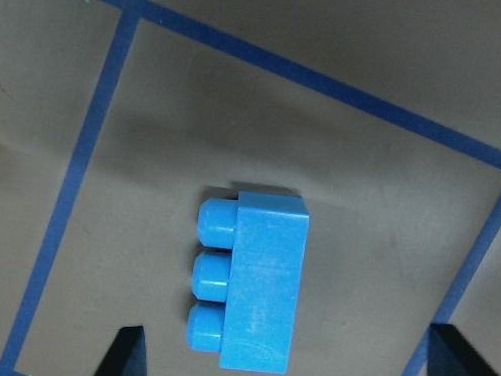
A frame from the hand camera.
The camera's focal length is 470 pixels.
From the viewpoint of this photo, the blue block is twenty-four centimetres away.
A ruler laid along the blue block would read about ten centimetres.
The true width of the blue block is six centimetres.
